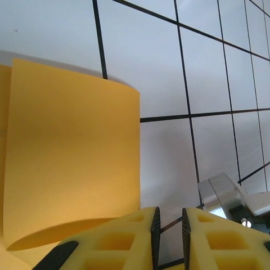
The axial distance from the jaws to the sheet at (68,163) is 5 cm.
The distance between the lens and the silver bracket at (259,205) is 13 cm.
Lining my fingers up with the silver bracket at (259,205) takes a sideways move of 5 cm right.
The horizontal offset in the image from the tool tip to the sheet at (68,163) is 7 cm left.
